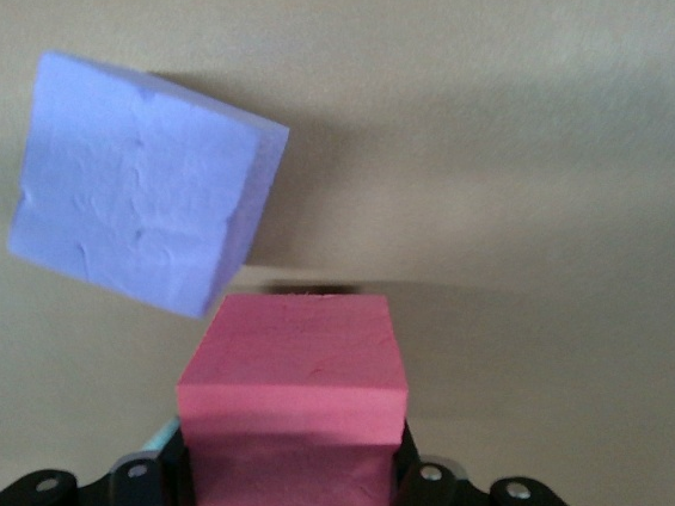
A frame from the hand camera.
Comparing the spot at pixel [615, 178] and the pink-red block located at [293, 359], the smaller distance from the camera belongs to the pink-red block located at [293, 359].
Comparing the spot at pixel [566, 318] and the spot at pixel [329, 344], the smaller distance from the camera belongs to the spot at pixel [329, 344].
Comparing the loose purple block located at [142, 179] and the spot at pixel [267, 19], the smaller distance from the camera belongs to the loose purple block located at [142, 179].
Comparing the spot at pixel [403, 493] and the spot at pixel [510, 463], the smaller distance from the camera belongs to the spot at pixel [403, 493].
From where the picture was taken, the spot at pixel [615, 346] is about 19.2 cm away.
